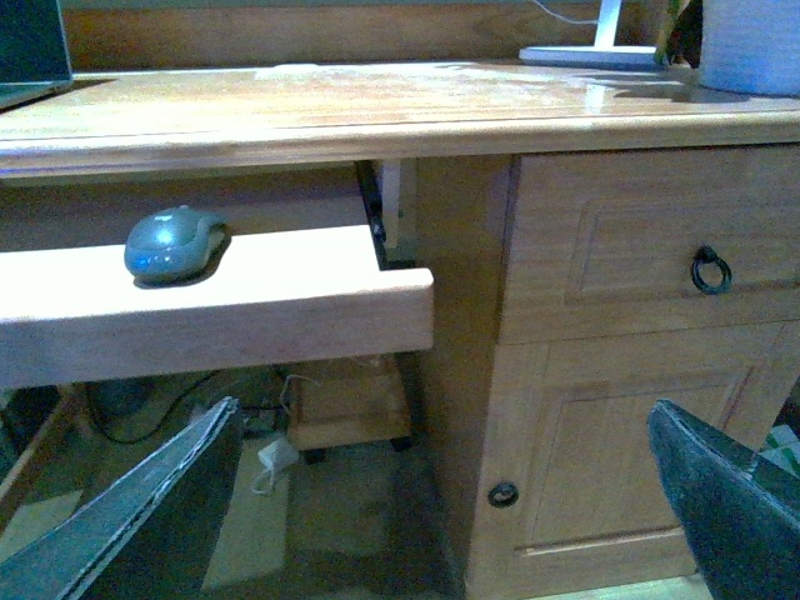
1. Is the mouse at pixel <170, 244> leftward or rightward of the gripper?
The answer is left.
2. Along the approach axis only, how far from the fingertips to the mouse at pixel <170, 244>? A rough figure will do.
About 20 centimeters.
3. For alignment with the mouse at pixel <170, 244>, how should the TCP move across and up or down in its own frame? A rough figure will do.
Shift 15 centimeters left and 5 centimeters down.
